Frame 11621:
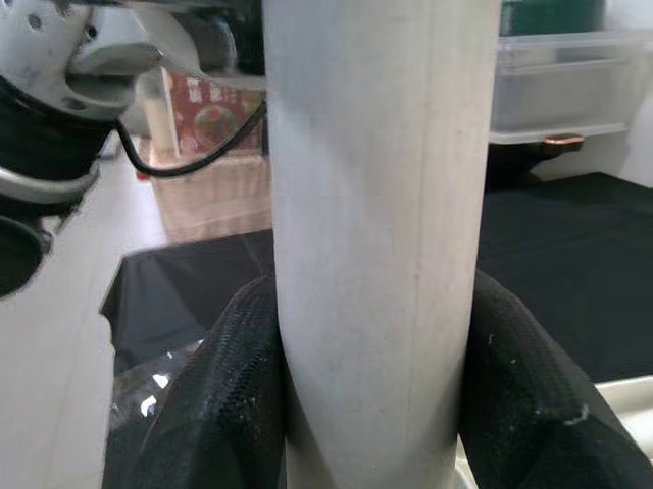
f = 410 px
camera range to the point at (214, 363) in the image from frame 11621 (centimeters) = 6.1
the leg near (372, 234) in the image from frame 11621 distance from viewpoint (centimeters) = 5.7
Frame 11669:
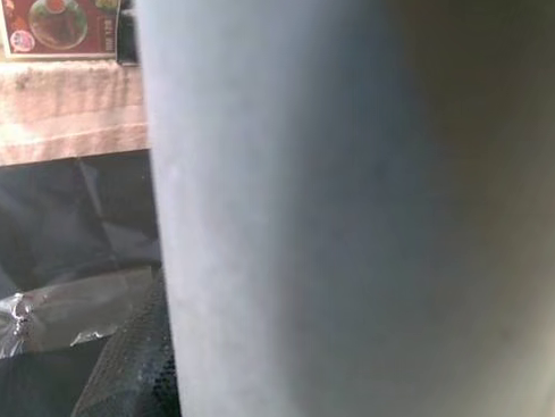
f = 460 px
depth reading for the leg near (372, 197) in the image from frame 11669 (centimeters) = 4.9
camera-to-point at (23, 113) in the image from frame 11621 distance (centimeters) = 18.9
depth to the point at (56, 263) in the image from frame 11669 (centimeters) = 36.5
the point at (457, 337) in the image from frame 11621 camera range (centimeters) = 6.7
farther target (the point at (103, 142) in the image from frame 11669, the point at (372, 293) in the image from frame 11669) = point at (103, 142) in the image from frame 11669
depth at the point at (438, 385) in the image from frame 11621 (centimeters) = 6.7
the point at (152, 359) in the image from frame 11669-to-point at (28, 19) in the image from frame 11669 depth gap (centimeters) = 44.3
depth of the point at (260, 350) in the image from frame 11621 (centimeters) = 6.4
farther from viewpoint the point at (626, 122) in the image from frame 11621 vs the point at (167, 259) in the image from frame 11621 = point at (626, 122) in the image from frame 11621
